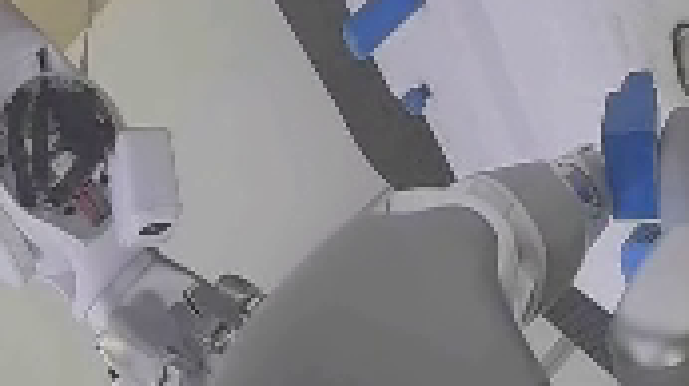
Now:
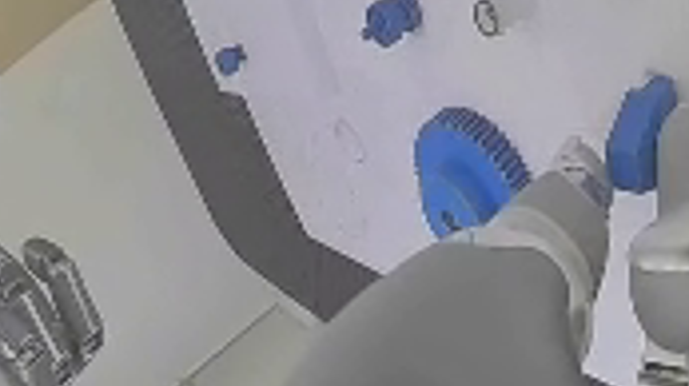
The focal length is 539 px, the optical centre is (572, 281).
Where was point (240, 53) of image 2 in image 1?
[427, 92]
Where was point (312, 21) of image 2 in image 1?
[517, 102]
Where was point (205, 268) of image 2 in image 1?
[331, 154]
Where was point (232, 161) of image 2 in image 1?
[392, 126]
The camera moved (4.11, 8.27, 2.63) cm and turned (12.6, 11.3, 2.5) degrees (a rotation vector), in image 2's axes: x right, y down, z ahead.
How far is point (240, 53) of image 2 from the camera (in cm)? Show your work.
Match in image 1: (427, 92)
Lens distortion: too large to triangulate
Depth ≈ 25.1 cm
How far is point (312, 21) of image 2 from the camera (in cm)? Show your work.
Match in image 1: (517, 102)
Lens distortion: too large to triangulate
Depth ≈ 21.5 cm
